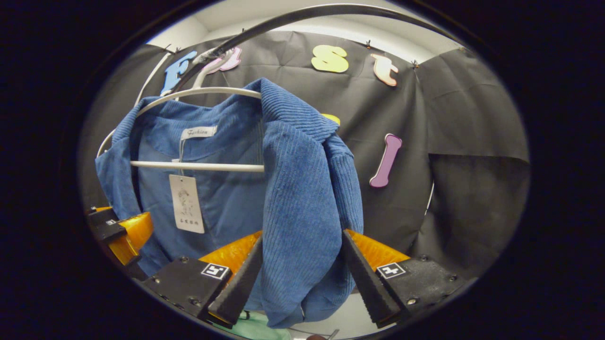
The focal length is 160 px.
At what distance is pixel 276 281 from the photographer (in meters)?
0.093

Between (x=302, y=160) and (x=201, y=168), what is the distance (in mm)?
107

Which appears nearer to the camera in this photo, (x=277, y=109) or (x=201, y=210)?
(x=277, y=109)

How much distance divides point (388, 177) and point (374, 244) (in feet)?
2.121

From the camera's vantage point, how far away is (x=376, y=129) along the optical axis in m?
0.599

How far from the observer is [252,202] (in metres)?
0.156

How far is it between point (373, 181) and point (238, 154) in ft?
2.053

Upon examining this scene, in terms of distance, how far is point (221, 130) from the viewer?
14.2 cm

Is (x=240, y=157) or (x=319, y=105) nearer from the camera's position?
(x=240, y=157)

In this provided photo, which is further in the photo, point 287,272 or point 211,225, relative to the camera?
point 211,225

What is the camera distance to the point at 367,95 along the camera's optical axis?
57.0 centimetres

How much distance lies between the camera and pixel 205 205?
0.155 metres

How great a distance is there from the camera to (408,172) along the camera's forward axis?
647 millimetres

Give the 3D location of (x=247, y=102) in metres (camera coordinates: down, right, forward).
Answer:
(-0.086, -0.060, 0.138)

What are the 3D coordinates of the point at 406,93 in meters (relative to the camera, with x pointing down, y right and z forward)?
(-0.518, 0.586, 0.601)

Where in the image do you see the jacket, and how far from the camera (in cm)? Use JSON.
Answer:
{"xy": [302, 198], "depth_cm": 11.1}

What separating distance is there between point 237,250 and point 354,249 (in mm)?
90

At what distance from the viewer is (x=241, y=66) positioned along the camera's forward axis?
48.3 centimetres
